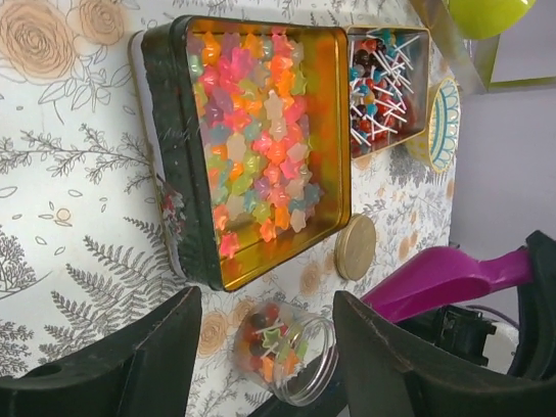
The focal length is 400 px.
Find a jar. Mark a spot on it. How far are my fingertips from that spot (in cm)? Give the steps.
Where the fingertips would meet: at (266, 297), depth ≈ 14.9 cm
Jar: at (283, 348), depth ≈ 35.0 cm
Forward = object depth - fingertip depth = 35.0 - 14.9 = 20.1 cm
Right of the fingertips ≈ 1.3 cm
Down from the fingertips ≈ 6.8 cm
Distance = √(forward² + right² + down²) = √(20.1² + 1.3² + 6.8²) = 21.3 cm
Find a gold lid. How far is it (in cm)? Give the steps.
Position in the image: (356, 240)
Opposite edges: (355, 215), (355, 280)
Size in the image = 280 - 215 = 65 px
Real size ≈ 8.3 cm
Depth = focal length · real size / size in the image = 400 · 8.3 / 65 = 51.1 cm
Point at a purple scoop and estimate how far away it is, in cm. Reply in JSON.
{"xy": [443, 276], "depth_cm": 29.9}
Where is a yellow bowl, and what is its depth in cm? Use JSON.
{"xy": [480, 19], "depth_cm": 46.3}
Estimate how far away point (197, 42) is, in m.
0.26
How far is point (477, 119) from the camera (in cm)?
76.0
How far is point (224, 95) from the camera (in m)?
0.29
